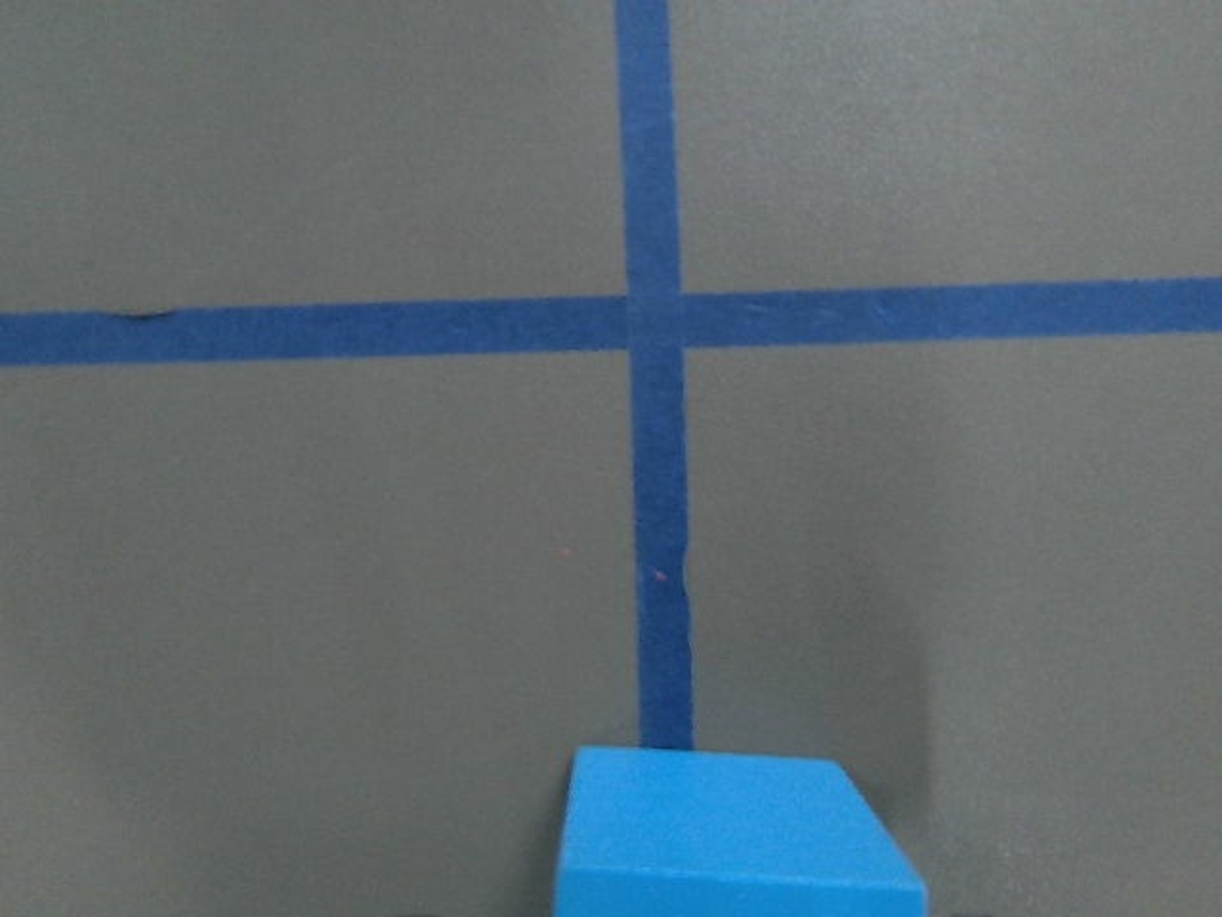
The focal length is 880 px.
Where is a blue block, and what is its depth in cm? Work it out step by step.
Pixel: (673, 831)
Endpoints: (564, 832), (886, 832)
Span in pixels = 886 − 564 = 322 px
True span ≈ 4.6 cm
Depth = focal length × true span ÷ span in pixels = 880 × 4.6 ÷ 322 = 12.6 cm
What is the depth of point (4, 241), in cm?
16.7
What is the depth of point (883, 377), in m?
0.16
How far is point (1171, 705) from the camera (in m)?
0.16
